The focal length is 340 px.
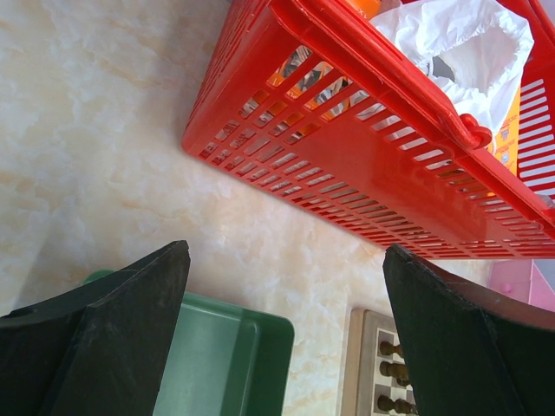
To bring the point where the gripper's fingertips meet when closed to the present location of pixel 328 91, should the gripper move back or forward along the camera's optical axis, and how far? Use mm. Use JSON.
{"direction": "forward", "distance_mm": 68}

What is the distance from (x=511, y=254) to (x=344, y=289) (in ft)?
0.66

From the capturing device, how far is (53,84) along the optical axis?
0.964 feet

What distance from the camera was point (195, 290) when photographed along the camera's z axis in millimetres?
327

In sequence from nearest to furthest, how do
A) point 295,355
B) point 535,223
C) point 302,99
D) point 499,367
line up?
point 499,367
point 302,99
point 535,223
point 295,355

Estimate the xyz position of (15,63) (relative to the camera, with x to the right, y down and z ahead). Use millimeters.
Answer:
(-223, -121, 281)

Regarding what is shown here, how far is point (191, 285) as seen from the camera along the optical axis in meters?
0.33

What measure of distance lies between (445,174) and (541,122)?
0.986 ft

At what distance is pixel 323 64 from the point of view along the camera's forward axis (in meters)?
0.19

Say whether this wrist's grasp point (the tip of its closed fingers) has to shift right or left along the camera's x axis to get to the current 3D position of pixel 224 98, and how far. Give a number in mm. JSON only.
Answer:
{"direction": "left", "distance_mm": 42}

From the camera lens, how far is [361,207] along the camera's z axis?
0.37 metres

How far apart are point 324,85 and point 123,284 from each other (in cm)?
16.0

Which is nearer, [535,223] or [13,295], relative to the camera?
[13,295]

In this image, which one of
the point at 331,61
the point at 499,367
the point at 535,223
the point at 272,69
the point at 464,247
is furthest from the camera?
the point at 464,247

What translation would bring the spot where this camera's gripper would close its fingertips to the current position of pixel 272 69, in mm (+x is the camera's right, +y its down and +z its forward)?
(-6, -102, 52)

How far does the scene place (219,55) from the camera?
311mm

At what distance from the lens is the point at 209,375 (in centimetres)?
31.3

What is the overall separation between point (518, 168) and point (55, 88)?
54.6cm

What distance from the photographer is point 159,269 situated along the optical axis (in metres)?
0.12

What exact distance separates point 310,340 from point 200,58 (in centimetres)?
35.1

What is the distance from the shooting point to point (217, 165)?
0.35 meters

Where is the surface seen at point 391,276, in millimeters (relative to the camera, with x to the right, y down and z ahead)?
(45, 27, 138)

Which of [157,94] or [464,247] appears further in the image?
[464,247]

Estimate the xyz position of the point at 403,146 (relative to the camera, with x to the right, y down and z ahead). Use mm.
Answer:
(89, -46, 248)

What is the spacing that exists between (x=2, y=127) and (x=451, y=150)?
1.099ft

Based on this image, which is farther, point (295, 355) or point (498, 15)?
point (295, 355)

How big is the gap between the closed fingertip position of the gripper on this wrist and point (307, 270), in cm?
27.1
